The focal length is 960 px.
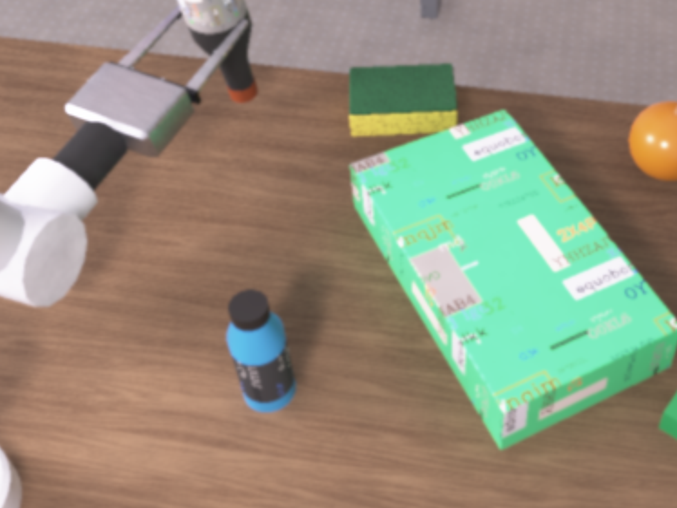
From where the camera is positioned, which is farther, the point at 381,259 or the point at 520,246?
the point at 381,259

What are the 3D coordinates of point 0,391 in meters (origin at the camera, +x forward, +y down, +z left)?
(0.863, 0.113, 0.278)

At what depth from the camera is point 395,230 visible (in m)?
0.855

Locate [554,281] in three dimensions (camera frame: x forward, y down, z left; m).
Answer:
(0.803, 0.024, -0.184)

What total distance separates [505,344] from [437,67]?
1.246 ft

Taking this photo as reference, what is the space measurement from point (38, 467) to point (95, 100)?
310mm

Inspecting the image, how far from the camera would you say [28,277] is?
30.74 inches

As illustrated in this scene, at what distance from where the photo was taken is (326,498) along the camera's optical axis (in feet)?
2.528

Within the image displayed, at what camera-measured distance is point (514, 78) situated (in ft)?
7.296

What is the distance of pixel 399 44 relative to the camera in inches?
91.95

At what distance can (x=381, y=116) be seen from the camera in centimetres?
99.7

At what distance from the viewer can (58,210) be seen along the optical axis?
32.04 inches

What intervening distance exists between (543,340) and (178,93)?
0.386 meters

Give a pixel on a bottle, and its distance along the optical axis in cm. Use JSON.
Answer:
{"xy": [259, 353], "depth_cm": 75.7}

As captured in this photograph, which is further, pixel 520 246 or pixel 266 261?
pixel 266 261

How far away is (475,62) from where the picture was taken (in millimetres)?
2272

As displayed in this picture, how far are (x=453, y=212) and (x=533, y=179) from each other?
0.085 m
